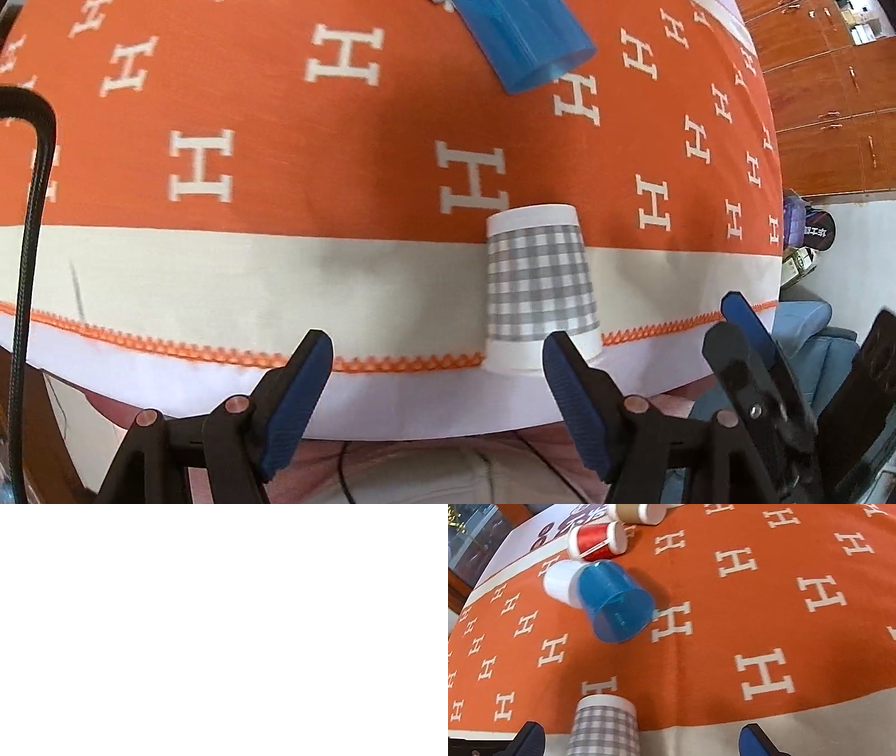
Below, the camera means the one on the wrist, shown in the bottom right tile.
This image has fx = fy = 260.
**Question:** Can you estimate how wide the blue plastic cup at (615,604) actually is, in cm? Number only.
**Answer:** 6.6

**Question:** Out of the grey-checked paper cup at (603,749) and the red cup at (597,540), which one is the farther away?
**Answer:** red cup

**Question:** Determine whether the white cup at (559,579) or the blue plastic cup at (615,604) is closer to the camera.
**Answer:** blue plastic cup

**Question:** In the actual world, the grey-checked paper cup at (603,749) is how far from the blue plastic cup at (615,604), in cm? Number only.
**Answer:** 14.6

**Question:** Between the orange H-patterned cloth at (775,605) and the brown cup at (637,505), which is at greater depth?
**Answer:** brown cup

